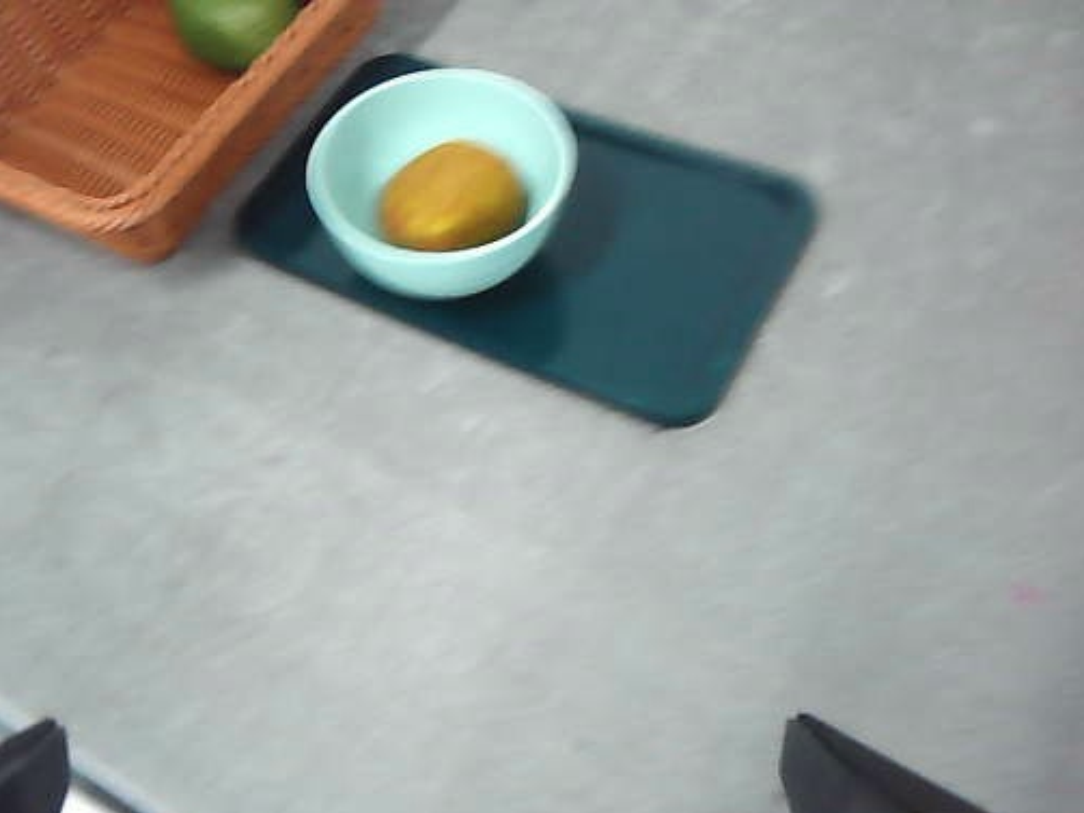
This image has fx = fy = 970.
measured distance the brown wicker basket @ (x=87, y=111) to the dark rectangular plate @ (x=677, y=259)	13.4 in.
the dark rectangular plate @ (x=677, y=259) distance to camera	18.8 in.
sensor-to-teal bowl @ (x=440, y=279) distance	17.6 in.
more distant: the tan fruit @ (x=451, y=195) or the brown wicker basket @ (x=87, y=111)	The brown wicker basket.
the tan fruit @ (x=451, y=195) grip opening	2.7 in.
